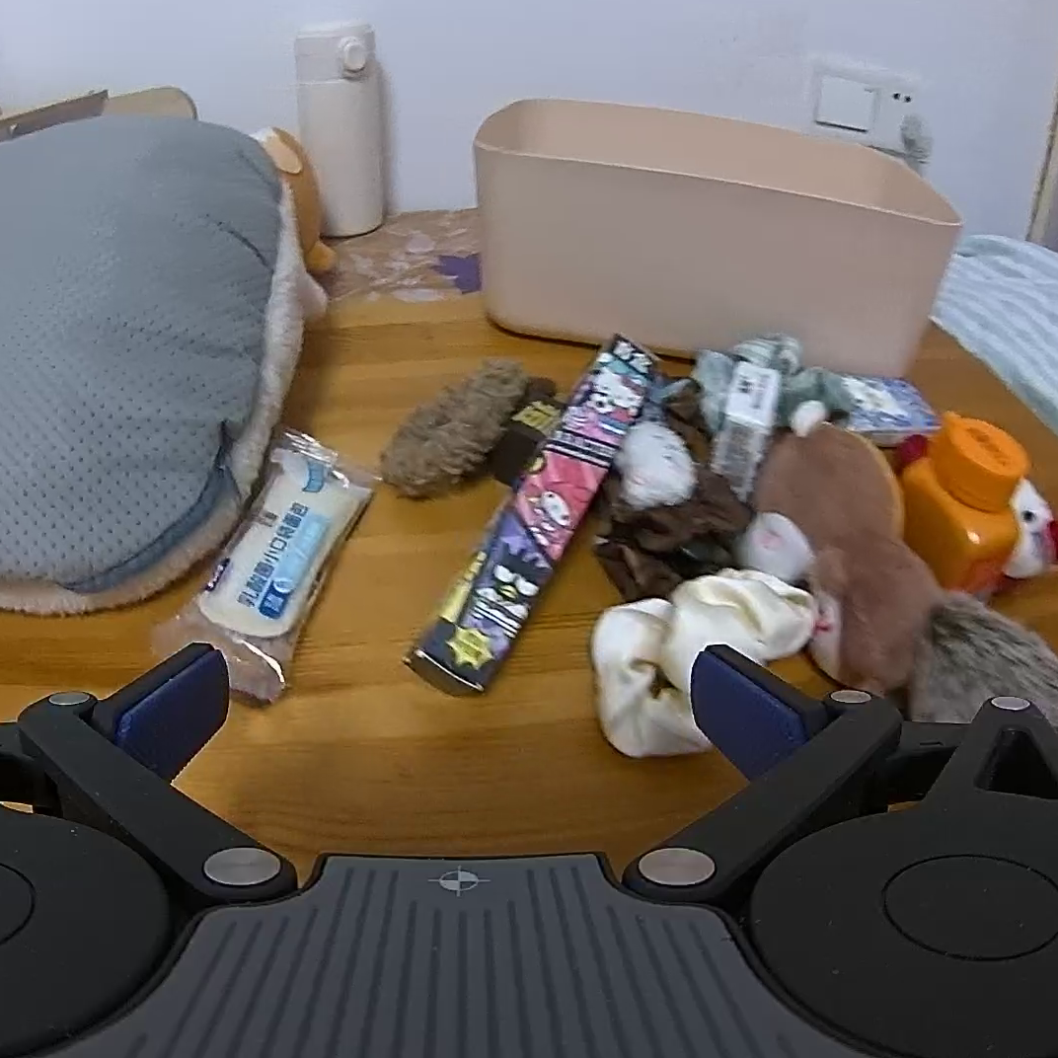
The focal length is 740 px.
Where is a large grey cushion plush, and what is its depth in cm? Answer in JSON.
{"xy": [37, 363], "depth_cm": 24.5}
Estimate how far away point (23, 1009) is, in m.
0.037
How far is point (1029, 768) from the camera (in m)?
0.070
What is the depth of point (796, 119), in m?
0.625
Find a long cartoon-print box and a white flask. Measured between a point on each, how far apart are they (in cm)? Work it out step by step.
Long cartoon-print box: at (542, 510), depth ≈ 25.8 cm
White flask: at (339, 125), depth ≈ 52.6 cm
Difference across the image ≈ 31.5 cm
Depth difference = 52.6 − 25.8 = 26.8 cm
Total distance = √(difference across the image² + depth difference²) = √(31.5² + 26.8²) = 41.4 cm
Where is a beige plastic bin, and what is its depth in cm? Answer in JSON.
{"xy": [710, 251], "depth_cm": 36.8}
